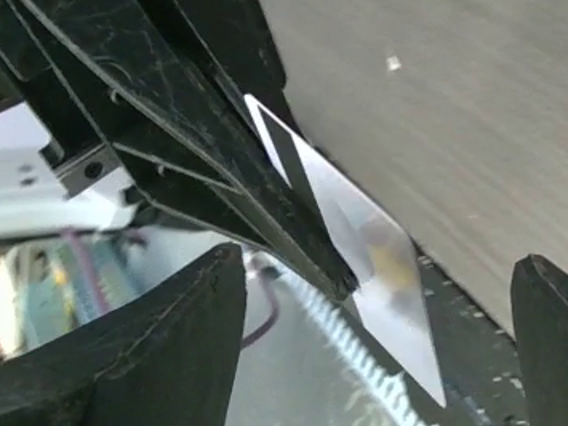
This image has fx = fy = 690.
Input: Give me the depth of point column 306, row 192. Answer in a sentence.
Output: The range from the camera to point column 306, row 192 is 172mm.
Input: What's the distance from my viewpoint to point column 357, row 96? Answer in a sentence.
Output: The distance from the camera to point column 357, row 96 comes out to 532mm.
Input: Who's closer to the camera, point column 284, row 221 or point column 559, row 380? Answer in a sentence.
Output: Comparing point column 284, row 221 and point column 559, row 380, the smaller distance from the camera belongs to point column 559, row 380.
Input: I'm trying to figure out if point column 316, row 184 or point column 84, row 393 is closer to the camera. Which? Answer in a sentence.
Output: The nearer to the camera, of point column 316, row 184 and point column 84, row 393, is point column 84, row 393.
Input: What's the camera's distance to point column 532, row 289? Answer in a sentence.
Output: The camera is separated from point column 532, row 289 by 113mm.
